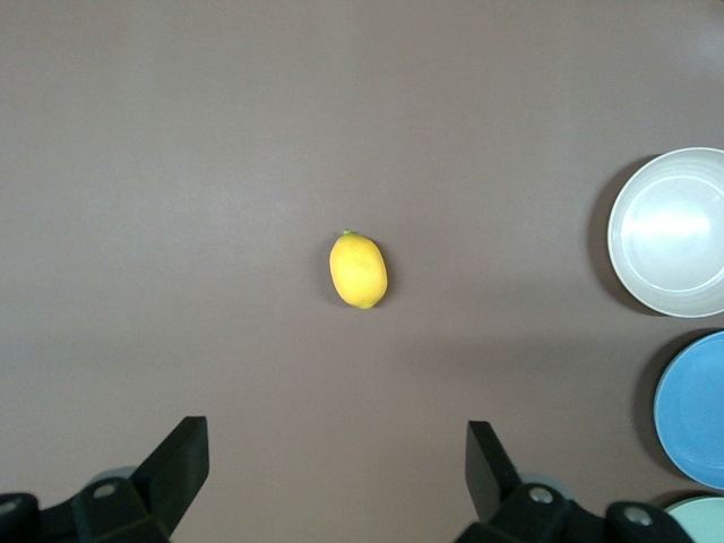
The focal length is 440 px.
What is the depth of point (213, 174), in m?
0.538
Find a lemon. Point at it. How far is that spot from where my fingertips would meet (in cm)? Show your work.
Where the fingertips would meet: pixel (337, 442), depth: about 16.4 cm
Lemon: pixel (359, 269), depth: about 48.2 cm
Ahead = object depth - fingertip depth = 48.2 - 16.4 = 31.8 cm
Right of the fingertips: about 0.3 cm
Down from the fingertips: about -6.9 cm
Total distance = sqrt(ahead^2 + right^2 + down^2) = sqrt(31.8^2 + 0.3^2 + (-6.9)^2) = 32.5 cm
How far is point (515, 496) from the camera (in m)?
0.107
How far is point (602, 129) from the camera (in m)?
0.522
